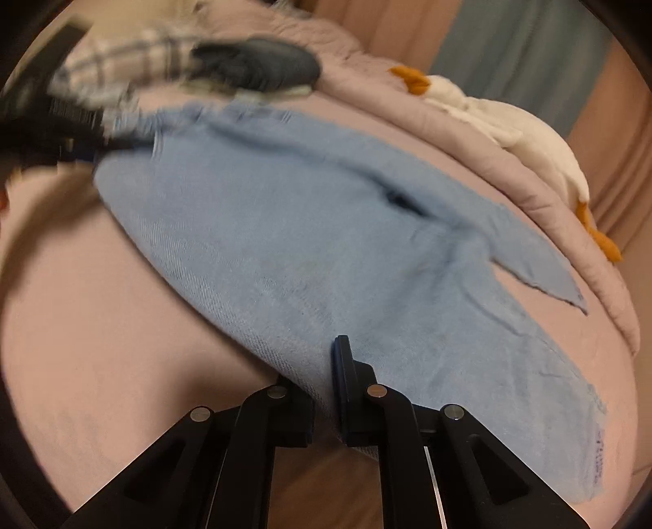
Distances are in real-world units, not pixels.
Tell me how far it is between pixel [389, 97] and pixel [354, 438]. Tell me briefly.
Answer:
~58.2 centimetres
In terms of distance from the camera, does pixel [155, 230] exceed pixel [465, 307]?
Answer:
no
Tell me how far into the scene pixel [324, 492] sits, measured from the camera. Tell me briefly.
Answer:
Around 7.7 centimetres.
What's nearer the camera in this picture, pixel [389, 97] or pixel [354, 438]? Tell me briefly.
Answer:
Should be pixel [354, 438].
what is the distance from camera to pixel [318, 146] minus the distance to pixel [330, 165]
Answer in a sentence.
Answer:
Depth difference is 3.6 centimetres.
